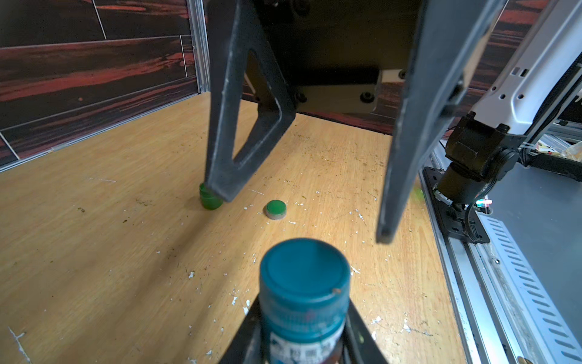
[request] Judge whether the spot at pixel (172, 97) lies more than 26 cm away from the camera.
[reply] yep
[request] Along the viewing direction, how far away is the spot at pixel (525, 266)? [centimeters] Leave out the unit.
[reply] 31
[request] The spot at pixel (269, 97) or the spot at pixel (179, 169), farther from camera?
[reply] spot at pixel (179, 169)
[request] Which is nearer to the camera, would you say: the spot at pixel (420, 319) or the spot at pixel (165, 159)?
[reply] spot at pixel (420, 319)
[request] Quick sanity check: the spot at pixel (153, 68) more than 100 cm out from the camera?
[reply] nope
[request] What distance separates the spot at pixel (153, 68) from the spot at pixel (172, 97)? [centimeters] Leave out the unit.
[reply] 10
